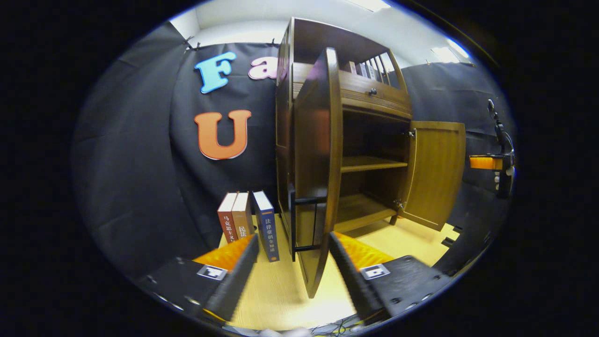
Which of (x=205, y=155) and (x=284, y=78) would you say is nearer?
(x=284, y=78)

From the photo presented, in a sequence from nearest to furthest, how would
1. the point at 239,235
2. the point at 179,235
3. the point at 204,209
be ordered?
the point at 239,235 < the point at 179,235 < the point at 204,209

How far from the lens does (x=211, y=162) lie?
712mm

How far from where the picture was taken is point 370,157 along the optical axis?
2.372ft

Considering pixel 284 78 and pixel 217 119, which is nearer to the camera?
pixel 284 78

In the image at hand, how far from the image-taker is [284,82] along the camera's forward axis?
394 millimetres

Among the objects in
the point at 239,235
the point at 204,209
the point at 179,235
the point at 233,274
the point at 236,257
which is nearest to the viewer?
the point at 233,274

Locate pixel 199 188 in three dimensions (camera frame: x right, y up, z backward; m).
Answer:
(-0.563, -0.118, -0.717)

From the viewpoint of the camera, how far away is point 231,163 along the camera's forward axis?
75.2 centimetres

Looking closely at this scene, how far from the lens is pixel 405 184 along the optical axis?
22.02 inches

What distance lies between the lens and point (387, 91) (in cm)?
41.6

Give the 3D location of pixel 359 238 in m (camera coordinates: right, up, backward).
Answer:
(0.278, -0.346, -0.575)

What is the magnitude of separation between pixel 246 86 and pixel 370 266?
92.9 centimetres

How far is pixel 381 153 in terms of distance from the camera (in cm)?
71.7

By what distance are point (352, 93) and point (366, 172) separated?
614 millimetres

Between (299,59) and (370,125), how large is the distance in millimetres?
603

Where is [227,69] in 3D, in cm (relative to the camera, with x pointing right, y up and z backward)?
(-41.3, 67.9, -61.2)

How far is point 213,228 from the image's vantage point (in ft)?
2.579

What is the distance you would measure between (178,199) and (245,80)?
835mm

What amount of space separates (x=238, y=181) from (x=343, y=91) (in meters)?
0.707

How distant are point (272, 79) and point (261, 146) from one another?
1.518ft

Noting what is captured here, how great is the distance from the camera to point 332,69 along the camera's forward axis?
10.0 cm

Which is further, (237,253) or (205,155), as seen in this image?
(205,155)
